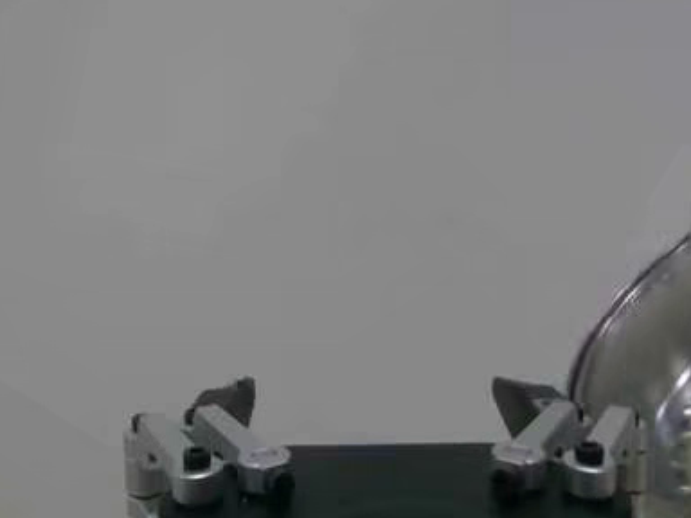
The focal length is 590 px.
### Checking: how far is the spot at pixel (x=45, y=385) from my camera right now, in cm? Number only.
56

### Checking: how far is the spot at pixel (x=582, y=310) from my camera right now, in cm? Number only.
58

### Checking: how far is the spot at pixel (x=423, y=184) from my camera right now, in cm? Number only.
57

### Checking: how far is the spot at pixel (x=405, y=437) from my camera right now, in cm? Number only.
58

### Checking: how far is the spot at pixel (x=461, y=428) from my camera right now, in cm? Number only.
58

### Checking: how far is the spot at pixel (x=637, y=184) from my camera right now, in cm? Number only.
58

